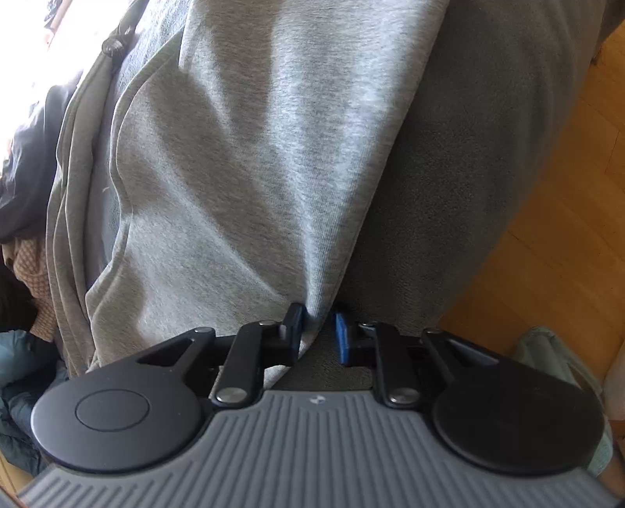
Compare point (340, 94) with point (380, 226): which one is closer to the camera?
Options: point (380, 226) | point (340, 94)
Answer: point (340, 94)
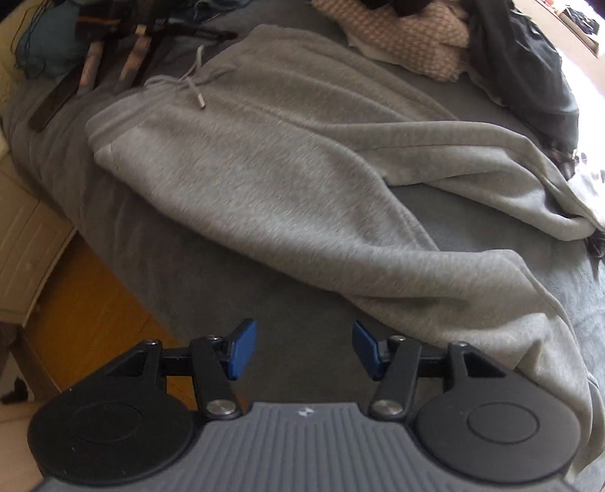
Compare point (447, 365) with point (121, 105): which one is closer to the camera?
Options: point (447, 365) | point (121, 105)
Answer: point (447, 365)
